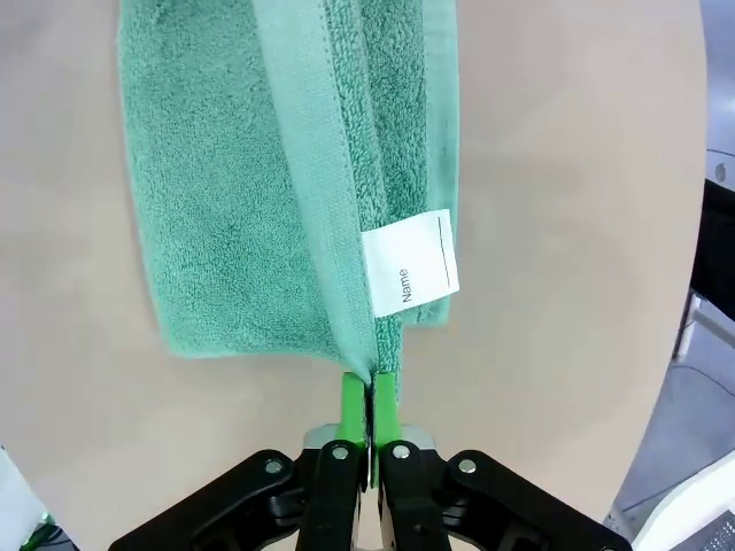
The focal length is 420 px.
> Of the white label at [412, 270] and the surface at [168, 421], which has the smaller depth?
It looks like the white label at [412, 270] is nearer.
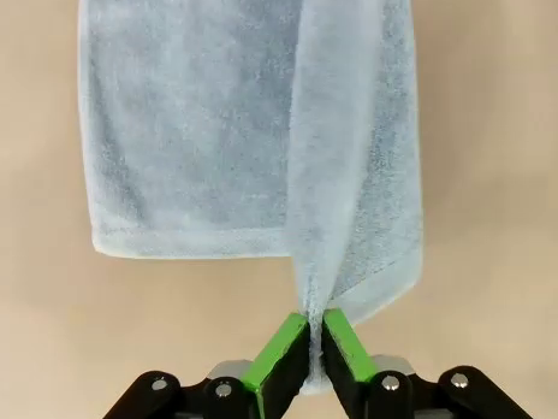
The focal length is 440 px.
> Of the surface at [55, 328] and the blue-grey towel at [233, 101], which has the smaller depth?
It looks like the blue-grey towel at [233, 101] is nearer.
